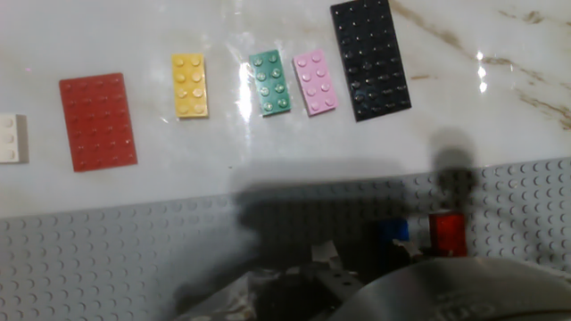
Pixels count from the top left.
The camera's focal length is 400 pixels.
Physically, the larger red plate is about 4.8 centimetres in length.
The distance from the camera to the grey baseplate is 21.6 centimetres.
The span of the larger red plate from edge to edge is 3.2 centimetres.
